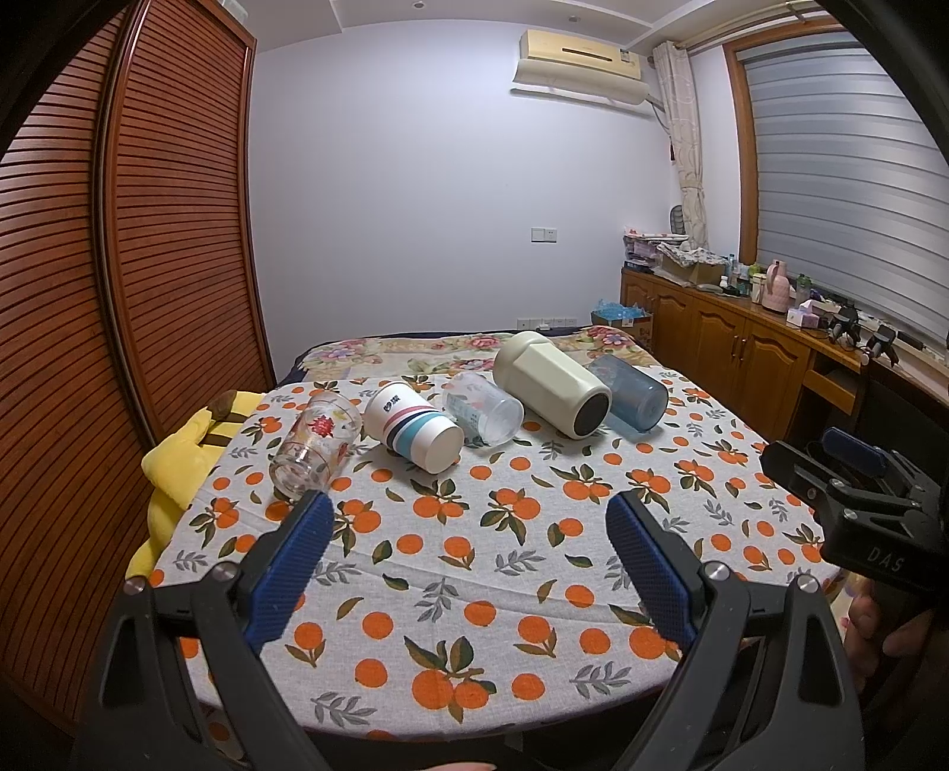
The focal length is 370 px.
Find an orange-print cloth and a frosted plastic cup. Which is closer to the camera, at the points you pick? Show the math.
Orange-print cloth: at (469, 601), depth ≈ 22.1 cm
Frosted plastic cup: at (489, 416), depth ≈ 37.3 cm
Comparison: 22.1 < 37.3
Answer: orange-print cloth
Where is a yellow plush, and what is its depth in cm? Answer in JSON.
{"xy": [185, 456], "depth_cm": 45.1}
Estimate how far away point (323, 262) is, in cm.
204.5
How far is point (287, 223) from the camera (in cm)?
189.0
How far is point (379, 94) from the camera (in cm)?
160.4
